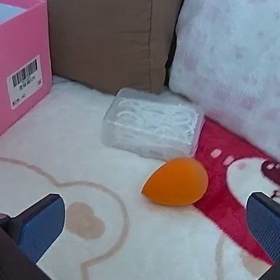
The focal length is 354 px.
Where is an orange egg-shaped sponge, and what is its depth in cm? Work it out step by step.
Location: (176, 181)
Endpoints: (158, 204), (200, 162)
Span in the image = √((200 − 158)² + (204 − 162)²) = 59 px
Physical span ≈ 4.8 cm
Depth = focal length × physical span / span in the image = 354 × 4.8 / 59 = 28.8 cm
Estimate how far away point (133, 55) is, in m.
0.371
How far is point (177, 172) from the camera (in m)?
0.278
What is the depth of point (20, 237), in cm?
9.8
